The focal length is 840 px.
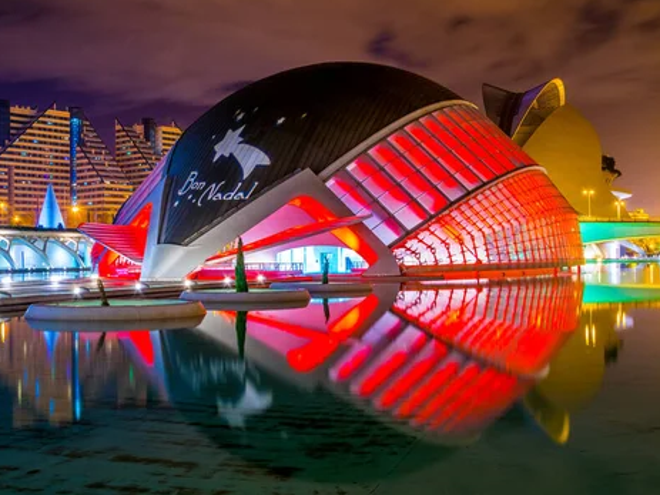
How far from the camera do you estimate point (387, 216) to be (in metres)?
42.8

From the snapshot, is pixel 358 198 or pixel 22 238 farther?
pixel 22 238

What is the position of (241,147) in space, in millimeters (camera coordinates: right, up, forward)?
(-4554, 5146, 43566)

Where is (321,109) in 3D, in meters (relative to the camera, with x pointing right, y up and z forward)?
(-0.45, 7.38, 45.02)

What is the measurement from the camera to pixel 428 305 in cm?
2460

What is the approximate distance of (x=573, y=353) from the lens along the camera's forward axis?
43.8 ft

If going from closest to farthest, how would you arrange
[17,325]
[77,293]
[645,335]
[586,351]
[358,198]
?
[586,351], [645,335], [17,325], [77,293], [358,198]

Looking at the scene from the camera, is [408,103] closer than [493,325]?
No

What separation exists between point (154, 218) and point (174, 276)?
13.8ft

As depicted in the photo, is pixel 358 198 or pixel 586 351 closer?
pixel 586 351

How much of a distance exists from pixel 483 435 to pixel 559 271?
53124 millimetres

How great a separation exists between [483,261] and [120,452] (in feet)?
142

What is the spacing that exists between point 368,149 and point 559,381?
111ft

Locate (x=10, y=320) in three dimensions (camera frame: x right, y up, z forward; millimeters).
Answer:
(-7827, -1782, 20787)

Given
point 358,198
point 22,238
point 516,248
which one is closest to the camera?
point 358,198

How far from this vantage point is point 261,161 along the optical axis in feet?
139

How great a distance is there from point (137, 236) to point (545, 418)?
3888cm

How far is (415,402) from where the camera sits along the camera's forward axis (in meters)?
9.00

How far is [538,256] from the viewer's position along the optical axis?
53.4m

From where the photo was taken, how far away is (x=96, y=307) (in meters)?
18.8

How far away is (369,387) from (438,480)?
13.3 feet

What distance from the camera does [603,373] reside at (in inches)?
441

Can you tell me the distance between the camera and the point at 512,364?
12.0m
